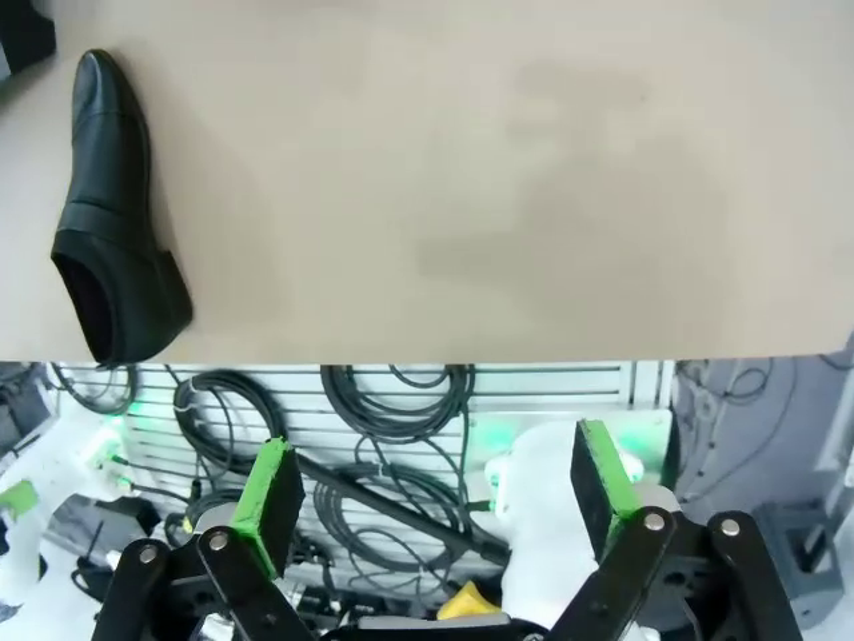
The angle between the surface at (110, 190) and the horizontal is 62°.
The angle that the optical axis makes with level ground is 62°.
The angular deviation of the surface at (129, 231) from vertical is 4°.
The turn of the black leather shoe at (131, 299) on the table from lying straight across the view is 80°.
